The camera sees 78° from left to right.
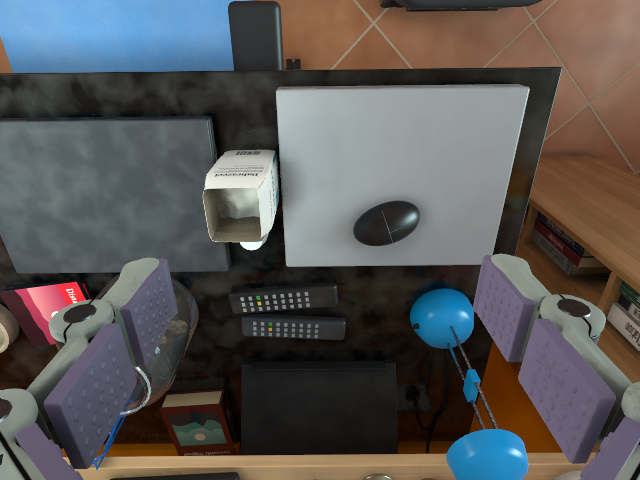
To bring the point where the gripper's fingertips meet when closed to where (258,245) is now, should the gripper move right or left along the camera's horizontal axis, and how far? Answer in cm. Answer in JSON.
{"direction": "left", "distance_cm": 9.5}

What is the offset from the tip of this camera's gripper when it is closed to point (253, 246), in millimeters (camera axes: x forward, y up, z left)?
(462, 5, 103)

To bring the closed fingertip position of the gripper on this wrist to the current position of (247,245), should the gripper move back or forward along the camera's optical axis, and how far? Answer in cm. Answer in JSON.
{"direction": "forward", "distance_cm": 46.2}

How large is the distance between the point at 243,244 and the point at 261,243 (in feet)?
0.090

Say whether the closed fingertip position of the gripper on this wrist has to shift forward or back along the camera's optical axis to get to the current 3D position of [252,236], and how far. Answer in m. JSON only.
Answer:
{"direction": "forward", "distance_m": 0.357}

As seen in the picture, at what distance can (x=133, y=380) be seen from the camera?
0.111m

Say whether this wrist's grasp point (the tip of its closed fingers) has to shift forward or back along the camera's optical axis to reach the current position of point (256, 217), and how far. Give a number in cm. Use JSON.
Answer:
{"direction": "forward", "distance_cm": 41.3}

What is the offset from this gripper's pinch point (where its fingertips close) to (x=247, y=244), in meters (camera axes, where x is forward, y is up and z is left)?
(0.461, 0.008, 0.112)

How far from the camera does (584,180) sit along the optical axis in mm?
1130

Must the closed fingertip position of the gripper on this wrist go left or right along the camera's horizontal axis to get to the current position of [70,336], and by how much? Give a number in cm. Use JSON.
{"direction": "left", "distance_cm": 6.4}

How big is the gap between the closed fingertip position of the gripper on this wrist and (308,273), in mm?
547

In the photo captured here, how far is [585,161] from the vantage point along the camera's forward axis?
1.290 m

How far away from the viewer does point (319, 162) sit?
0.555 metres

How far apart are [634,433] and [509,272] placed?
55mm

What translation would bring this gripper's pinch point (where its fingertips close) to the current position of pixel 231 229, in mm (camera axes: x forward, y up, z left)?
(379, 29, 118)

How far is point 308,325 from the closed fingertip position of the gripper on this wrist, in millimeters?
591

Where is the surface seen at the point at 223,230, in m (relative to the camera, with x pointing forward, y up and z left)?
(0.515, 0.012, 0.126)

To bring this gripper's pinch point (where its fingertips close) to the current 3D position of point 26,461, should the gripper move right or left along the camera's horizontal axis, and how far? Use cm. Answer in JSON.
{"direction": "left", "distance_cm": 5.3}

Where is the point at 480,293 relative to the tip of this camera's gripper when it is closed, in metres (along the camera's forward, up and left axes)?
(-0.003, -0.003, -0.054)
